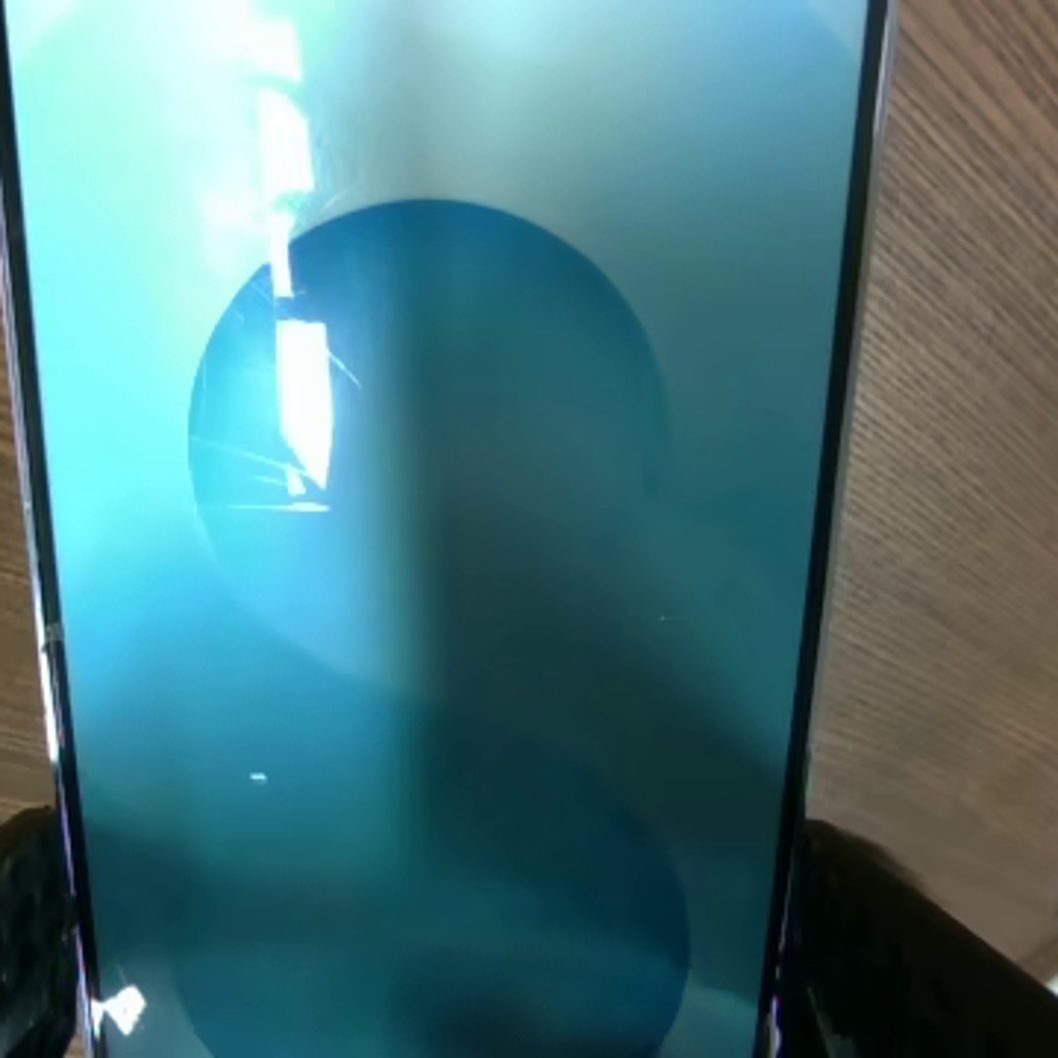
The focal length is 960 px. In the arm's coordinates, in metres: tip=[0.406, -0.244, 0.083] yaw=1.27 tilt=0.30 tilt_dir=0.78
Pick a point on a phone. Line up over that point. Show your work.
Phone: pixel (430, 504)
Where the gripper would land: (421, 869)
Gap right in the image ~ 0.003 m
Gap up in the image ~ 0.038 m
Image right, in the arm's axes = (cos(yaw), sin(yaw)) = (cos(1.27), sin(1.27)) = (0.296, 0.955)
Image up, in the arm's axes = (-sin(yaw), cos(yaw)) = (-0.955, 0.296)
Move = gap right * image right + gap up * image up = 0.003 * (0.296, 0.955) + 0.038 * (-0.955, 0.296) = (-0.035, 0.014) m
Target = tip + move = (0.406, -0.244) + (-0.035, 0.014) = (0.371, -0.230) m
Length of the move = sqrt((-0.035)**2 + 0.014**2) = 0.038 m
Lined up to begin with (within 0.02 m)? 0.038 >= 0.02, so no
